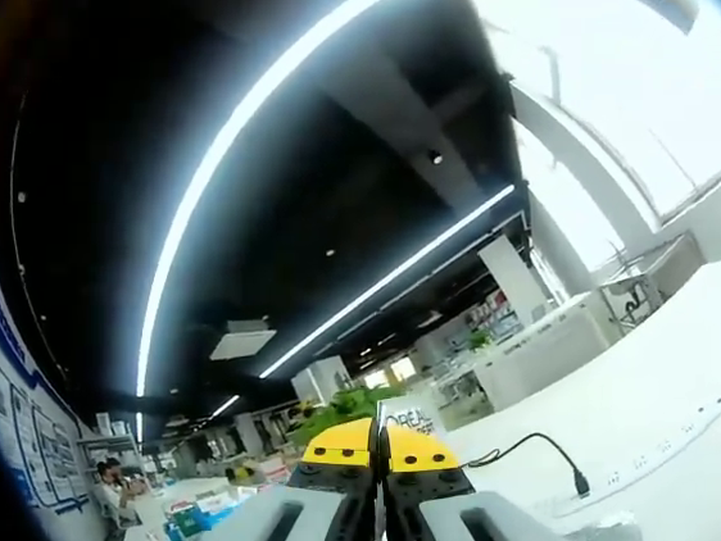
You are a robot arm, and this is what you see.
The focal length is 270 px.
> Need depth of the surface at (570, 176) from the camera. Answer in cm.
Approximately 195.6 cm.
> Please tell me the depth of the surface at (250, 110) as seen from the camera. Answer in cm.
That's 133.1 cm.
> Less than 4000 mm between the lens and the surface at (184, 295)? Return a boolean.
true
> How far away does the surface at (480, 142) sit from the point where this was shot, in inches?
I'd say 104.2 in.
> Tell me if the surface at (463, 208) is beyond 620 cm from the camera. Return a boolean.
false
